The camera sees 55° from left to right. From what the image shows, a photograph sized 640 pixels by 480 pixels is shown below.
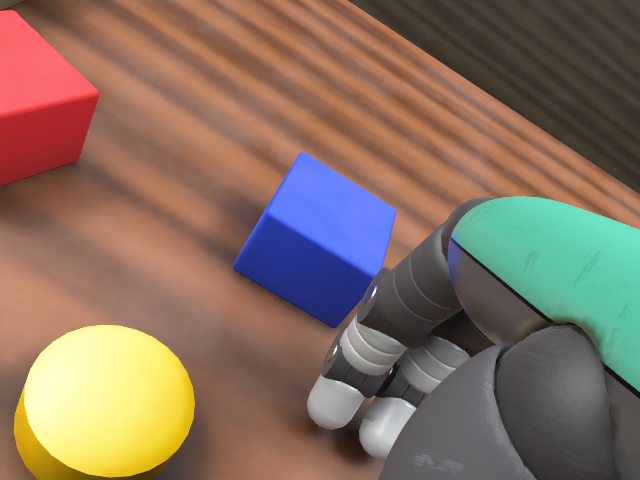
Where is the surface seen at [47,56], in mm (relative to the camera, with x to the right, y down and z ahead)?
(-111, -75, 248)

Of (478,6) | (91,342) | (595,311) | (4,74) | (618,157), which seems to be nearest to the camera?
(595,311)

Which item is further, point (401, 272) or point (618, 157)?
point (618, 157)

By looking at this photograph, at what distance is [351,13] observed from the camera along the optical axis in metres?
0.565

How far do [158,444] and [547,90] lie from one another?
1.750 metres

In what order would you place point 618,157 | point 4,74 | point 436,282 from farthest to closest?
point 618,157 → point 4,74 → point 436,282

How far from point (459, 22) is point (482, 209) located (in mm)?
1668

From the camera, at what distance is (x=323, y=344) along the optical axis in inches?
10.77

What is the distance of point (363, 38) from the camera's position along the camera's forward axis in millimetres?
539

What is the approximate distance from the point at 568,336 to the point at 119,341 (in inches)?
5.85

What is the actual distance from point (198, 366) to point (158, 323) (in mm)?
23

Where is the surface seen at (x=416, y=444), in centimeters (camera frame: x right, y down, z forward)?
(1.6, 3.4, 10.2)

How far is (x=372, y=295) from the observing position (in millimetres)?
207

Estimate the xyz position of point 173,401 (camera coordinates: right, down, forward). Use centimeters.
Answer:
(-4.7, 5.2, 19.5)

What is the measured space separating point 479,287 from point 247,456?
128mm

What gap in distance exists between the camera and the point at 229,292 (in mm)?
267

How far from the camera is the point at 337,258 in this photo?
25.7 centimetres

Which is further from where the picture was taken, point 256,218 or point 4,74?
point 256,218

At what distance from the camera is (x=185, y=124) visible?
33.1 cm

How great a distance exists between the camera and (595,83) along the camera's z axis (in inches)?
66.01

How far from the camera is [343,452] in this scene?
241mm

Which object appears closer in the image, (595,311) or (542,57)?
(595,311)

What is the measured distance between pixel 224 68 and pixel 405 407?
0.829 feet
